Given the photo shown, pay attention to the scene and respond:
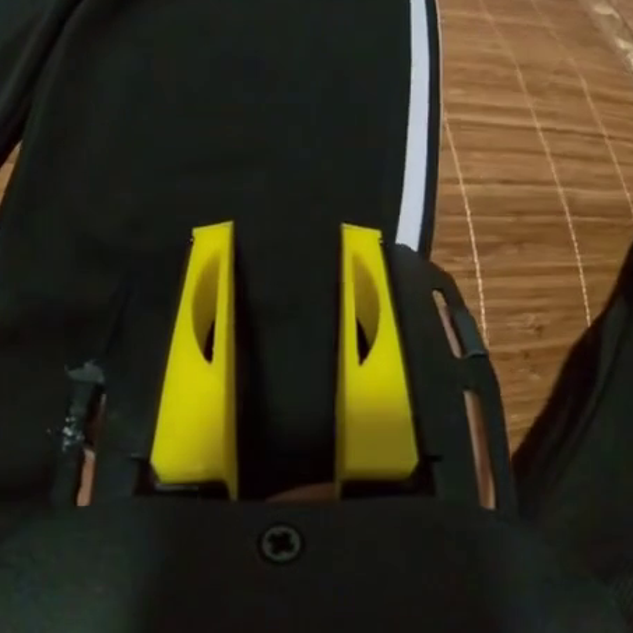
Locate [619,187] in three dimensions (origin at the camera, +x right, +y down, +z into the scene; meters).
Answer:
(0.280, -0.103, 0.284)

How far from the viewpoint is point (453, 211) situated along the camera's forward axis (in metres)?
0.271

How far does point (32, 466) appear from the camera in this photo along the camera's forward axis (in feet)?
0.656

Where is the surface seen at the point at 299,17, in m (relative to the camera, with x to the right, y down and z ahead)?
(-0.012, -0.277, 0.296)

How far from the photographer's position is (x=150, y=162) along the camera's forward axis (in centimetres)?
25.4

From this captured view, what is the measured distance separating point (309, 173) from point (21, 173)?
0.756 ft

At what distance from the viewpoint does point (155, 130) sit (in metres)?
0.260

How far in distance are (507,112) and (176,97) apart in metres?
0.290

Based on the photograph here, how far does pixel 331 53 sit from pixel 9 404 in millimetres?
370

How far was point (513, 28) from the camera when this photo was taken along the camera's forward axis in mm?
327

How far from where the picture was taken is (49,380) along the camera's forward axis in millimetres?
215

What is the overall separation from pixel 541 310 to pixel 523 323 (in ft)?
0.062

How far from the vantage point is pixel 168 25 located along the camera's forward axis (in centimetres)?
28.3

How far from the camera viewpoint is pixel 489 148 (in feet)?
0.936

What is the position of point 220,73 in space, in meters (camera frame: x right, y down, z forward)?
(-0.080, -0.200, 0.276)

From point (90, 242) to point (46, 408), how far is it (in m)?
0.115

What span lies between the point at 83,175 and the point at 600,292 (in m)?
0.408

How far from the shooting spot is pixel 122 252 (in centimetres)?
23.9
